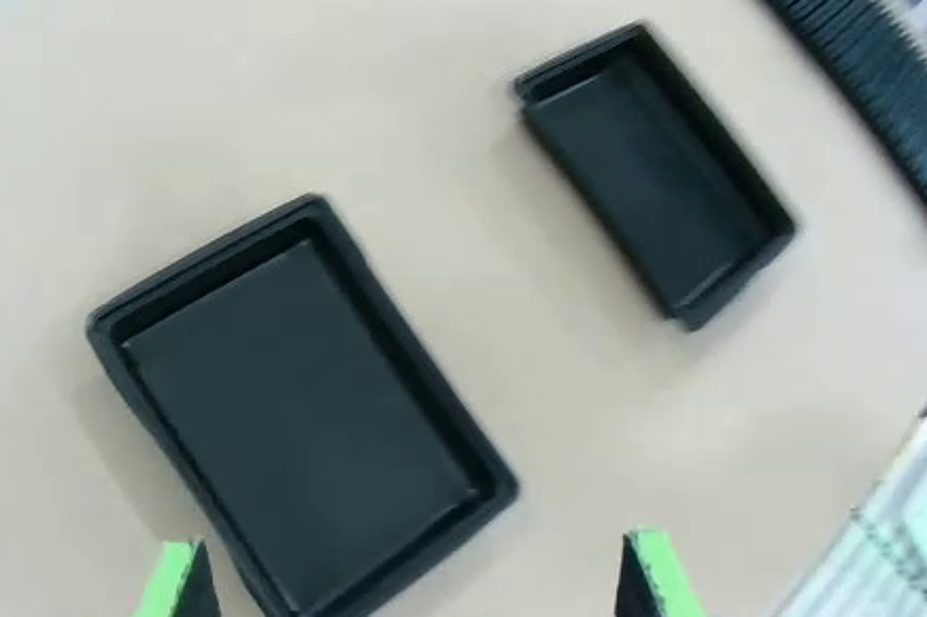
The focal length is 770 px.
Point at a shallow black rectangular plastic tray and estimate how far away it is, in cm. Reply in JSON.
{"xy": [339, 464], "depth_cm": 38.1}
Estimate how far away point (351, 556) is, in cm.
36.9
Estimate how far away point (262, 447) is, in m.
0.37
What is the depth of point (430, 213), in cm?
44.2
